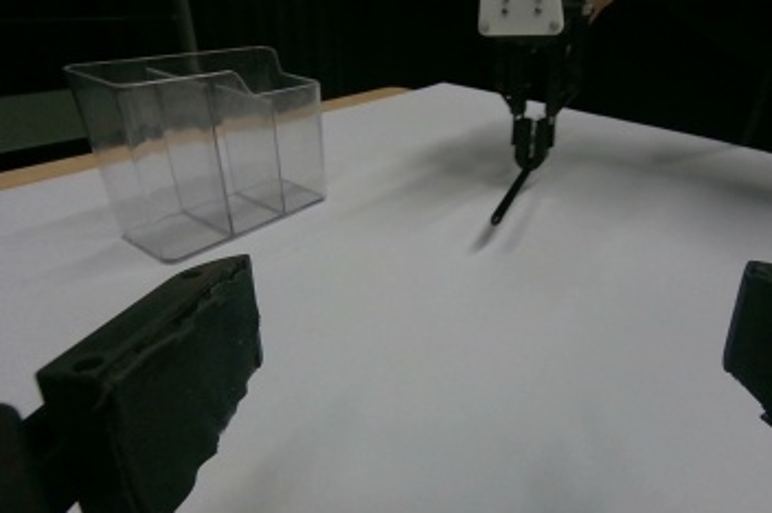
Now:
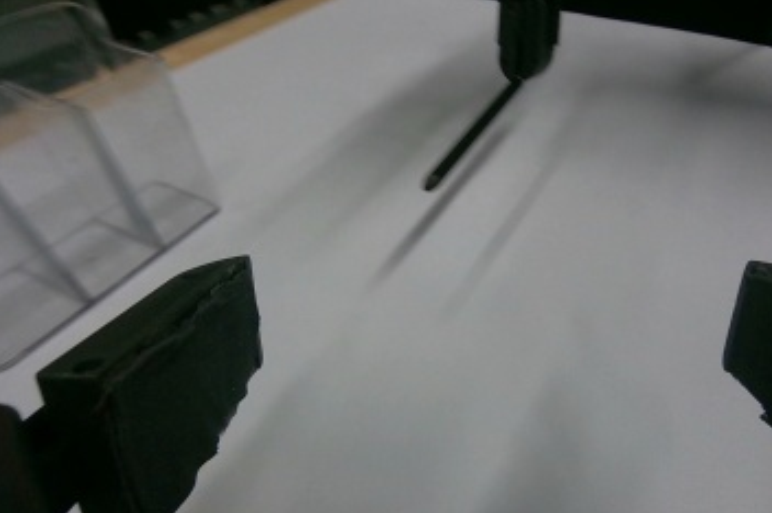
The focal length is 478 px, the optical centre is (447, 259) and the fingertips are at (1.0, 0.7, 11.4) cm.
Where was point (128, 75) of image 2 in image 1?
[295, 99]
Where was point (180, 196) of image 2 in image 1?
[296, 188]
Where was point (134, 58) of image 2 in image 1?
[298, 83]
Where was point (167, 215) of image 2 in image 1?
[291, 194]
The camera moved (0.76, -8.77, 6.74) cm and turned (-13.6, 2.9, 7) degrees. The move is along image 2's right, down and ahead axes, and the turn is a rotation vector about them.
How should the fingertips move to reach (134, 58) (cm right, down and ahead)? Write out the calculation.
In image 1: (298, 83)
Lens distortion: small
With the camera's turn undone = (298, 83) rotated by (13.6, -2.9, -7) degrees = (219, -41)
Parallax in y = -41 - 58 = -99 px
Pixels from centre = -41 - 259 = -300 px
Depth = (focal length * move down - pixels from centre * move ahead) / parallax = (478 * (-8.77) - (-300) * 6.74) / (-99) = (-4192.06 - (-2022)) / (-99) = -2170.06 / (-99) = 21.9 cm
Right of the camera: about -14.5 cm
Down from the camera: about -9.3 cm
Offset = (right, down, depth) - fingertips = (-14.5, -9.3, 21.9) - (1.0, 0.7, 11.4) = (-15.5, -10.0, 10.5) cm
Between the fingers? no
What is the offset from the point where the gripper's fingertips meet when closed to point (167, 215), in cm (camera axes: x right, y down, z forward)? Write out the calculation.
In image 1: (291, 194)
Lens distortion: small
With the camera's turn undone = (291, 194) rotated by (13.6, -2.9, -7) degrees = (239, 93)
Parallax in y = 93 - 215 = -122 px
Pixels from centre = 93 - 259 = -166 px
Depth = (focal length * move down - pixels from centre * move ahead) / parallax = (478 * (-8.77) - (-166) * 6.74) / (-122) = (-4192.06 - (-1118.84)) / (-122) = -3073.22 / (-122) = 25.2 cm
Right of the camera = (x - centre x) * depth / focal length = (167 - 447) * 25.2 / 478 = -14.8 cm
Down from the camera = (y - centre y) * depth / focal length = (215 - 259) * 25.2 / 478 = -2.3 cm
Offset = (right, down, depth) - fingertips = (-14.8, -2.3, 25.2) - (1.0, 0.7, 11.4) = (-15.8, -3.0, 13.8) cm
Between the fingers? no
